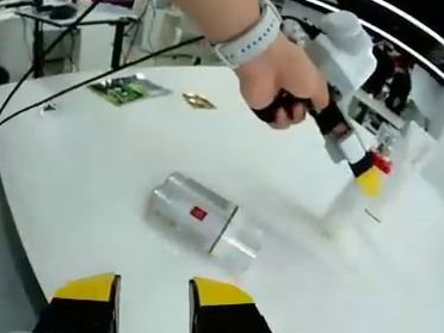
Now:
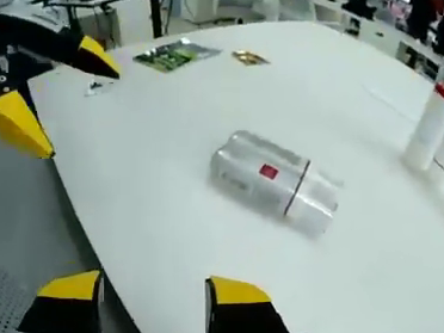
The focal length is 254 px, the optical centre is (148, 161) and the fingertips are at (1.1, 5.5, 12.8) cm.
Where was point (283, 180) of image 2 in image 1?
[211, 222]
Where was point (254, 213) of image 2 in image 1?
[182, 249]
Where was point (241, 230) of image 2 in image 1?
[168, 264]
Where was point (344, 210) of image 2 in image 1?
[265, 254]
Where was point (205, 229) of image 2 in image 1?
[136, 260]
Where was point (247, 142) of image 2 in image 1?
[182, 184]
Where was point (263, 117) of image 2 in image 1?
[201, 161]
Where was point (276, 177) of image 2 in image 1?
[204, 219]
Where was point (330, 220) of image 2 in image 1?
[252, 260]
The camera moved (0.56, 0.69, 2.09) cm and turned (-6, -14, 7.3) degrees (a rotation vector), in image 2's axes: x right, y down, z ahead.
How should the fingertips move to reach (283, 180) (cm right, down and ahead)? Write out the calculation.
Same point in image 1: (211, 222)
Lens distortion: too large to triangulate
Estimated depth: about 18.9 cm
Right of the camera: about 11.3 cm
Down from the camera: about 1.6 cm
Offset = (right, down, depth) - fingertips = (11.3, 1.6, 18.9) - (1.1, 5.5, 12.8) = (10.2, -3.9, 6.1) cm
Would closing now pinch that exact spot? no
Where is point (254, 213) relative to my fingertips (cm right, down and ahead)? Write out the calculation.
Same point in image 1: (182, 249)
Lens distortion: too large to triangulate
Estimated depth: about 20.4 cm
Right of the camera: about 9.3 cm
Down from the camera: about 4.6 cm
Offset = (right, down, depth) - fingertips = (9.3, 4.6, 20.4) - (1.1, 5.5, 12.8) = (8.2, -0.9, 7.6) cm
Would closing now pinch that exact spot? no
